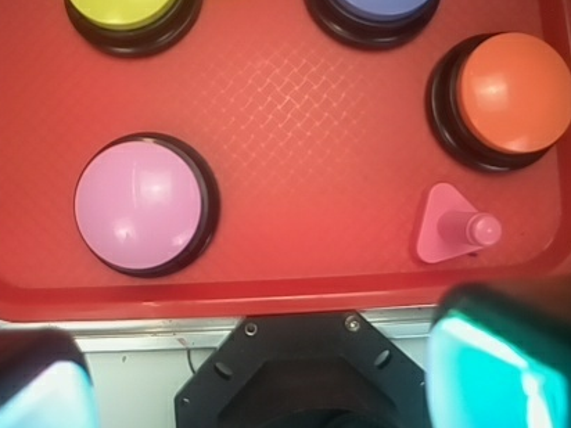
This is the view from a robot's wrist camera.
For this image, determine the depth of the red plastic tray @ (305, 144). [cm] 28.4 centimetres.
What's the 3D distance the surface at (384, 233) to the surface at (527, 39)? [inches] Roughly 5.5 inches in a straight line.
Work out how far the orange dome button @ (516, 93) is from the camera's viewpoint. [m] Depth: 0.250 metres.
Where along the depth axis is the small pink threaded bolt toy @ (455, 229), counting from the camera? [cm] Approximately 27.4 centimetres.
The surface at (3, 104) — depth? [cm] It's 27.0 centimetres away.
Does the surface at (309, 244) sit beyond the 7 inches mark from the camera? yes
